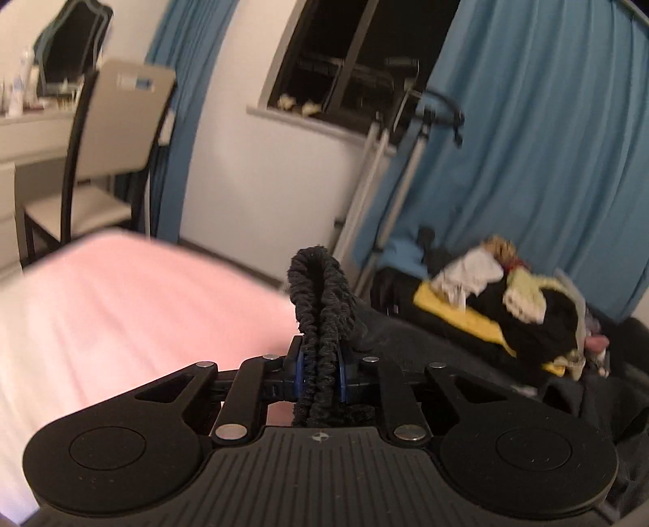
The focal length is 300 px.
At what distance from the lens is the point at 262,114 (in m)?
1.246

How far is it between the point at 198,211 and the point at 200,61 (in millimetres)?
779

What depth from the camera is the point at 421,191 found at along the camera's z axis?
46.11 inches

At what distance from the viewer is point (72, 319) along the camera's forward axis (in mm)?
207

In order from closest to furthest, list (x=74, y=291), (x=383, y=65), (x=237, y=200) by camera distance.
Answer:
(x=74, y=291)
(x=383, y=65)
(x=237, y=200)

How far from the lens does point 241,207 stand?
1.428 meters

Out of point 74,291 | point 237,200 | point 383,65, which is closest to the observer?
point 74,291

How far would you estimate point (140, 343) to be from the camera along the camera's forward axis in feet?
0.738

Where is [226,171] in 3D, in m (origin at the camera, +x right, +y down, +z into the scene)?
(-0.460, -0.489, 1.378)

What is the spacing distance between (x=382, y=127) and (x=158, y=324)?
35.40 inches

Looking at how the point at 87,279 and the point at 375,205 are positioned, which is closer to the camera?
the point at 87,279

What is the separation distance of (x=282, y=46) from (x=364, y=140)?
0.613 meters

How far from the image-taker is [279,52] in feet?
3.719

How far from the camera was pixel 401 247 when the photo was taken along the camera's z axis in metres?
1.156

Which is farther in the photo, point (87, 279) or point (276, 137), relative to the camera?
point (276, 137)

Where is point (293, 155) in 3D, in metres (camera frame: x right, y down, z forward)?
(-0.122, -0.521, 1.293)

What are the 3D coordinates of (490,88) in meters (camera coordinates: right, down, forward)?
(0.699, -0.755, 0.945)

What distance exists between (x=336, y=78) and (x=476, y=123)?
0.672 metres

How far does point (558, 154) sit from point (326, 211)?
1126 millimetres

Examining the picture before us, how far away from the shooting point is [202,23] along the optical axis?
3.298ft

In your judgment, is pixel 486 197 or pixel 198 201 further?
pixel 198 201

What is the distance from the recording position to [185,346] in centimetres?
24.4

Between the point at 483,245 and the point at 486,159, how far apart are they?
36.0 cm
